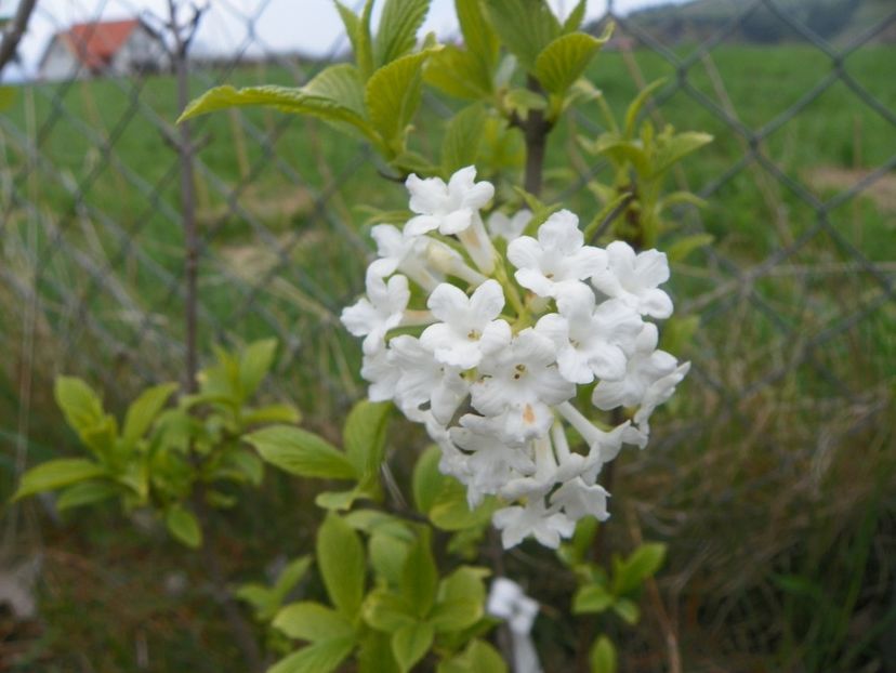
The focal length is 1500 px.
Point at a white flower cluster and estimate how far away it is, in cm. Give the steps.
Location: (514, 348)
Edge pixels: (407, 183), (605, 517)
Size in the image = sqrt((605 - 407)^2 + (517 - 183)^2) = 388 px
Real size ≈ 5.6 cm
Depth = focal length * real size / size in the image = 1500 * 5.6 / 388 = 21.6 cm
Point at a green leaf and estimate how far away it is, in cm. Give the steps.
Location: (279, 103)
Edge pixels: (190, 103), (366, 120)
Size in the image = sqrt((366 - 190)^2 + (120 - 103)^2) = 177 px
Real size ≈ 2.6 cm
Depth = focal length * real size / size in the image = 1500 * 2.6 / 177 = 22.0 cm
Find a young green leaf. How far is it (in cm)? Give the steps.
Location: (301, 452)
Edge pixels: (247, 435), (357, 474)
Size in the image = sqrt((357 - 247)^2 + (474 - 435)^2) = 117 px
Real size ≈ 2.1 cm
Depth = focal length * real size / size in the image = 1500 * 2.1 / 117 = 26.9 cm
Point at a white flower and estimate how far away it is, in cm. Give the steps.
Location: (590, 334)
Edge pixels: (558, 298), (623, 375)
Size in the image = sqrt((623 - 558)^2 + (375 - 298)^2) = 101 px
Real size ≈ 1.4 cm
Depth = focal length * real size / size in the image = 1500 * 1.4 / 101 = 20.8 cm
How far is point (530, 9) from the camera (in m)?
0.24
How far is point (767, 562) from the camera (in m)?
0.38
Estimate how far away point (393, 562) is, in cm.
28.4
